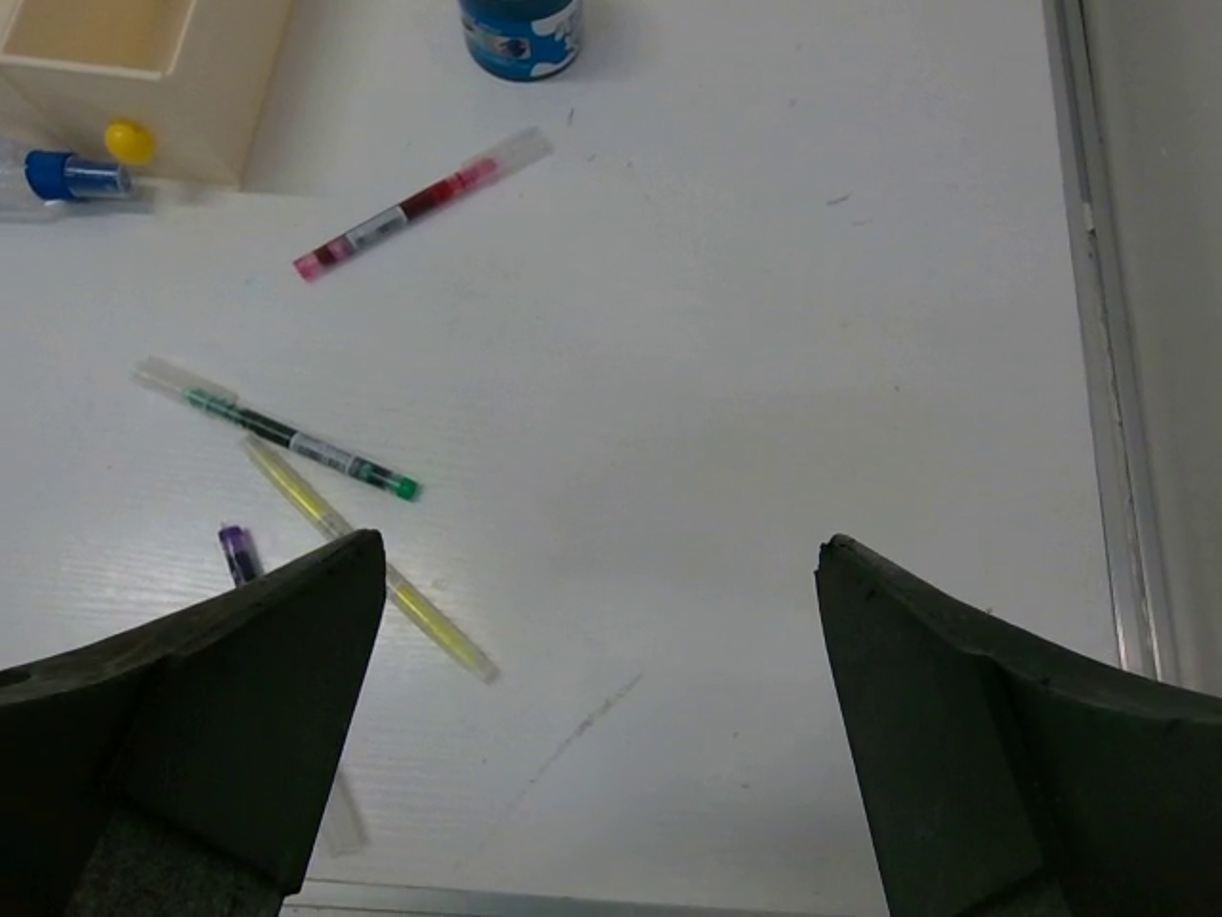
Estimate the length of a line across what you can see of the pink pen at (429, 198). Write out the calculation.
True span ≈ 14.3 cm
Endpoints: (296, 270), (544, 137)
Span in pixels = √((544 - 296)² + (270 - 137)²) = 281 px
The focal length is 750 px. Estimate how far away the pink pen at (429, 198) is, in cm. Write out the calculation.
Distance = focal length · true span / span in pixels = 750 · 14.3 / 281 = 38.2 cm
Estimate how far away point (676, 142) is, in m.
0.397
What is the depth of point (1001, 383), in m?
0.366
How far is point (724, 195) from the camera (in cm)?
38.8
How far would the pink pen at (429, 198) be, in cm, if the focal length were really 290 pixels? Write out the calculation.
Distance = focal length · true span / span in pixels = 290 · 14.3 / 281 = 14.8 cm
